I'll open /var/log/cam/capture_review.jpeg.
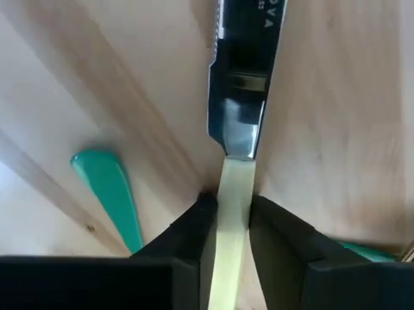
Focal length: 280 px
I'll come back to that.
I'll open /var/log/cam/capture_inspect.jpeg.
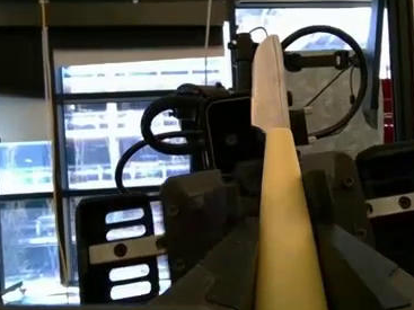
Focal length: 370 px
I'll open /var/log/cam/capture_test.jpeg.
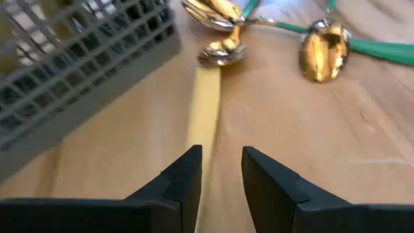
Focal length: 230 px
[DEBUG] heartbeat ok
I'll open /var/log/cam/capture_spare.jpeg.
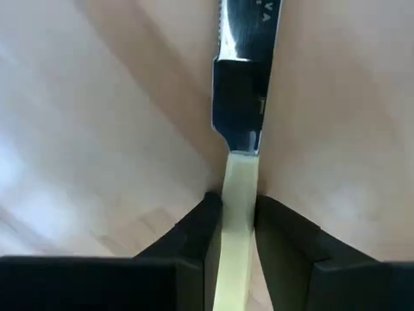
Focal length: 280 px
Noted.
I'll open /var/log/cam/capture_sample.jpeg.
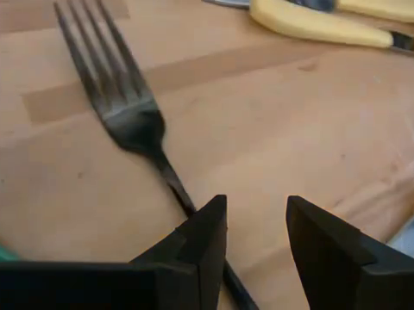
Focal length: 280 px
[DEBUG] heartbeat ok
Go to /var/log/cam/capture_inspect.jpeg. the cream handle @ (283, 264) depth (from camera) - 88 millimetres.
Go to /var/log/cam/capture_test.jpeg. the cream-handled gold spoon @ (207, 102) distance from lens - 155 millimetres.
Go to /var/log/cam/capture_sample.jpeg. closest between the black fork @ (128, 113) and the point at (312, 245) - The point at (312, 245).
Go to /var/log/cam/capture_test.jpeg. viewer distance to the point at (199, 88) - 162 millimetres.
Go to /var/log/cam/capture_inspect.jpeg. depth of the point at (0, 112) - 3193 millimetres.
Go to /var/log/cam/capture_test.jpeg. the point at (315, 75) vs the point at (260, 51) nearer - The point at (315, 75).
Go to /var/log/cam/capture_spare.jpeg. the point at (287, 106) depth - 74 millimetres.
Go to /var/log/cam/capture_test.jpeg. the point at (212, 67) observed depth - 169 millimetres.
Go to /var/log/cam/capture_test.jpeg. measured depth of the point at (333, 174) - 126 millimetres.
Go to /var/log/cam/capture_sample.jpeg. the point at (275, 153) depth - 162 millimetres.
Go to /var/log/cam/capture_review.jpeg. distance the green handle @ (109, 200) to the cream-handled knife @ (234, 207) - 41 millimetres.
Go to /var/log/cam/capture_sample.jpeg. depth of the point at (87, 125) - 133 millimetres.
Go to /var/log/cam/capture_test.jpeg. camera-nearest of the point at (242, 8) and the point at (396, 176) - The point at (396, 176).
